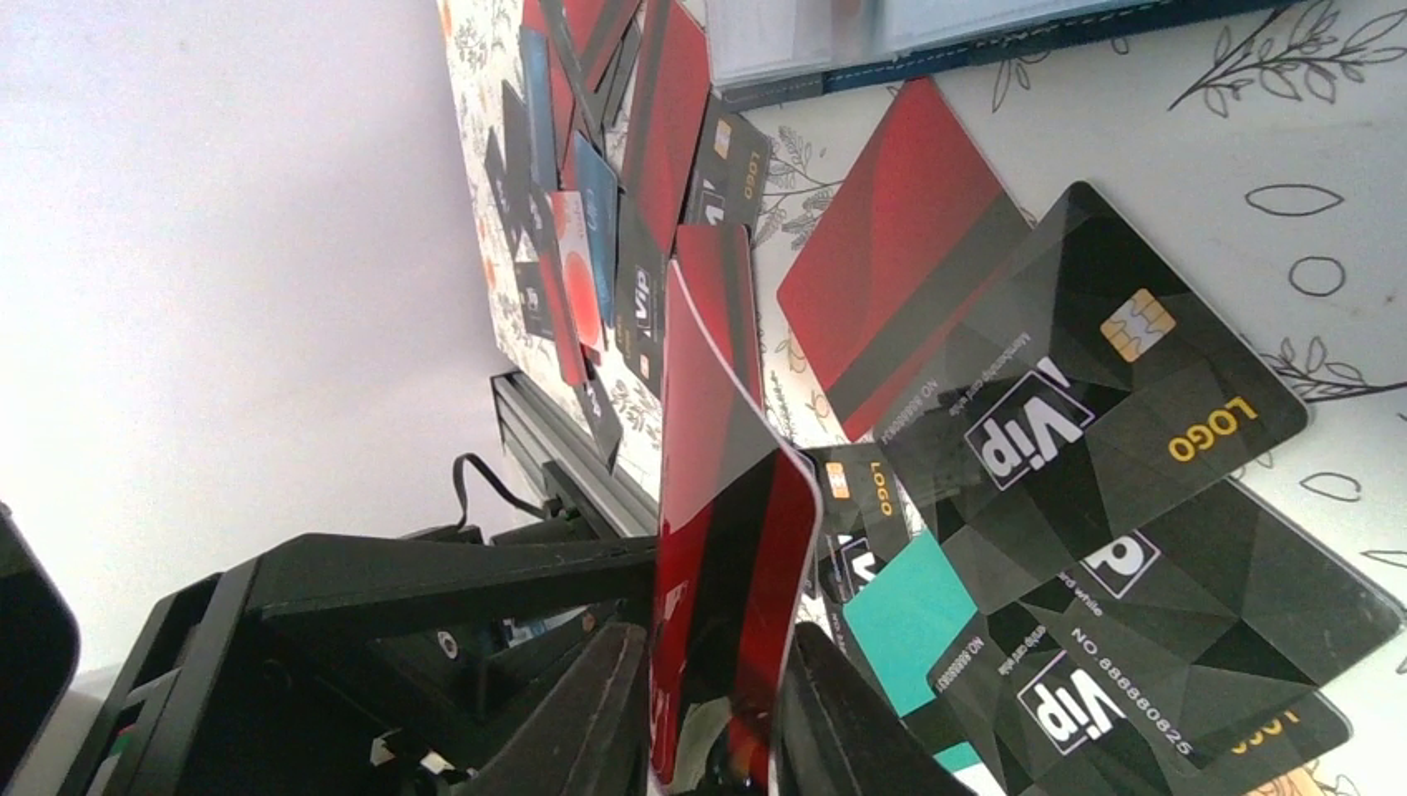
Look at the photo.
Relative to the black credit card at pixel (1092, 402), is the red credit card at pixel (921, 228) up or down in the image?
up
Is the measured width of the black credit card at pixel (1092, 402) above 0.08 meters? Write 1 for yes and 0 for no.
0
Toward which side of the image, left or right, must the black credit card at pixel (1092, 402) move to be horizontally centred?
left
